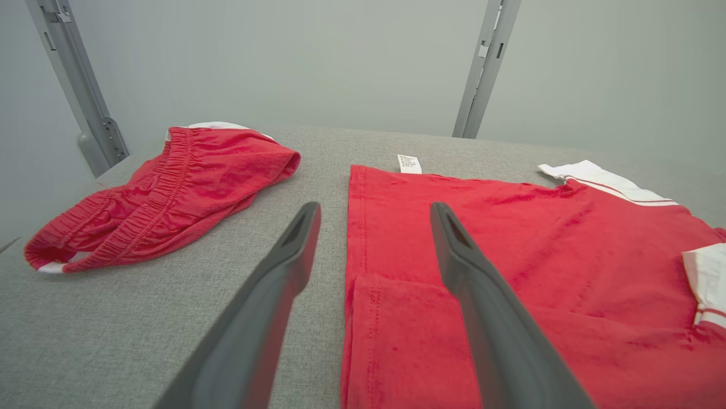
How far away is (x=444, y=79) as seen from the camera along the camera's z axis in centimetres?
70.8

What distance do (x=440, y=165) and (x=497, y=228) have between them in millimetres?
129

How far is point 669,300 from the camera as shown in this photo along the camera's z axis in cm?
21.4

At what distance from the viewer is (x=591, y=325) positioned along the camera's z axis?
18.5 cm

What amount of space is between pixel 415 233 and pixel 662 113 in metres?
1.018

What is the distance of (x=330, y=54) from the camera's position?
66.9cm

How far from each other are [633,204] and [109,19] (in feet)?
3.456

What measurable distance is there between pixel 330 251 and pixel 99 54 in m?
0.850

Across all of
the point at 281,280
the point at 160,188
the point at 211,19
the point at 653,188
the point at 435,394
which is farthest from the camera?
the point at 211,19

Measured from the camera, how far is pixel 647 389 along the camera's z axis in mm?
158

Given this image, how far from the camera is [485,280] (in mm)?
72

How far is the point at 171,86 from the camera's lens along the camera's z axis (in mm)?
698

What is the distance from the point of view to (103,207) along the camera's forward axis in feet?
0.679

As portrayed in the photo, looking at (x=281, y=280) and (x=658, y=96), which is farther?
(x=658, y=96)

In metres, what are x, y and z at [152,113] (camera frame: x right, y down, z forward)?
(-0.576, -0.229, 0.737)

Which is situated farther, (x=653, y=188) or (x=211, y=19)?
(x=211, y=19)

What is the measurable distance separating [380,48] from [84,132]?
0.734m

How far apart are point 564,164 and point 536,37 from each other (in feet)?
1.402

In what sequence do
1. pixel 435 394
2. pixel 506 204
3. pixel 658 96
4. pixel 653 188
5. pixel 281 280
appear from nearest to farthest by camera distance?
pixel 281 280
pixel 435 394
pixel 506 204
pixel 653 188
pixel 658 96

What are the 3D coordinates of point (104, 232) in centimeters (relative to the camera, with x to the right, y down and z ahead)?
(-19.8, 2.7, 20.3)

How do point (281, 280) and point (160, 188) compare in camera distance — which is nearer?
point (281, 280)

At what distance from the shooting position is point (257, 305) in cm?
6.6

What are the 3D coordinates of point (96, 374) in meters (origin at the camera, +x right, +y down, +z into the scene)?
(-0.160, 0.106, 0.154)
